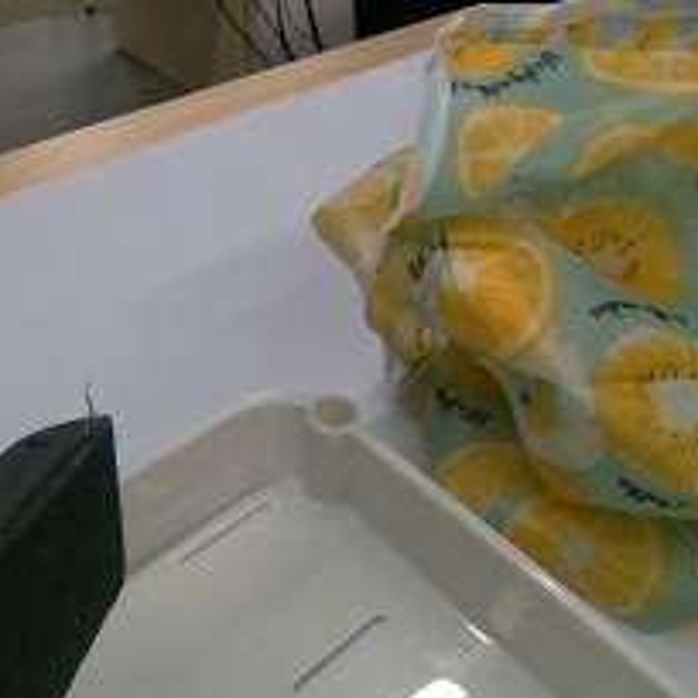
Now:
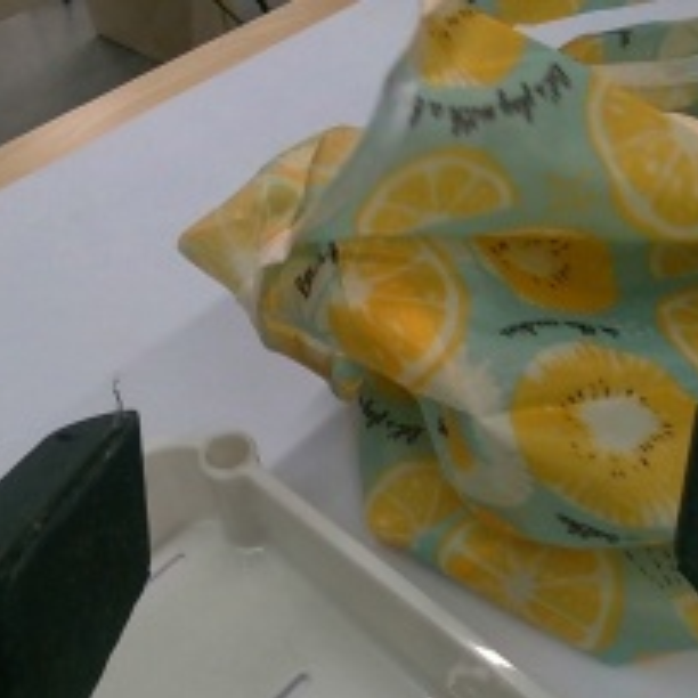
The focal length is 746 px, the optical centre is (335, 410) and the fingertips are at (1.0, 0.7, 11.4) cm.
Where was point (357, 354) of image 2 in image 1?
[460, 331]
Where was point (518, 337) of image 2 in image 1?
[604, 318]
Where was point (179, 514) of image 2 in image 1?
[266, 469]
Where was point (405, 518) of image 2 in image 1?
[474, 489]
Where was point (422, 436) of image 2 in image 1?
[498, 417]
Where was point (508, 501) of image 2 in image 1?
[577, 464]
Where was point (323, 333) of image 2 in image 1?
[430, 312]
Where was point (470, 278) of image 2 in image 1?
[561, 266]
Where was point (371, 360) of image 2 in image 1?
[472, 337]
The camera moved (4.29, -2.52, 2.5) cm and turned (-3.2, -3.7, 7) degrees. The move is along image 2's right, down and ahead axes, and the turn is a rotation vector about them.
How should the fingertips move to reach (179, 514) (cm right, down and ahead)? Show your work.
Match in image 1: (266, 469)
Lens distortion: small
Without the rotation = (266, 469) rotated by (3.2, 3.7, -7) degrees = (320, 432)
Disparity in x = 320 - 179 = 141 px
Pixels from centre = 320 - 335 = -15 px
Depth = (focal length · move right - pixels from centre · move ahead) / disparity = (746 · 4.29 - (-15) · 2.5) / 141 = (3200.34 - (-37.5)) / 141 = 3237.84 / 141 = 23.0 cm
Right of the camera = (x - centre x) · depth / focal length = (179 - 335) · 23.0 / 746 = -4.8 cm
Down from the camera = (y - centre y) · depth / focal length = (514 - 410) · 23.0 / 746 = 3.2 cm
Offset = (right, down, depth) - fingertips = (-4.8, 3.2, 23.0) - (1.0, 0.7, 11.4) = (-5.8, 2.5, 11.6) cm
Between the fingers? no
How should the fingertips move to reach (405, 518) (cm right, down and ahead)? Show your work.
Match in image 1: (474, 489)
Lens distortion: small
Without the rotation = (474, 489) rotated by (3.2, 3.7, -7) degrees = (530, 427)
Disparity in x = 530 - 405 = 125 px
Pixels from centre = 530 - 335 = 195 px
Depth = (focal length · move right - pixels from centre · move ahead) / disparity = (746 · 4.29 - 195 · 2.5) / 125 = (3200.34 - 487.5) / 125 = 2712.84 / 125 = 21.7 cm
Right of the camera = (x - centre x) · depth / focal length = (405 - 335) · 21.7 / 746 = 2.0 cm
Down from the camera = (y - centre y) · depth / focal length = (518 - 410) · 21.7 / 746 = 3.1 cm
Offset = (right, down, depth) - fingertips = (2.0, 3.1, 21.7) - (1.0, 0.7, 11.4) = (1.0, 2.4, 10.3) cm
Between the fingers? no
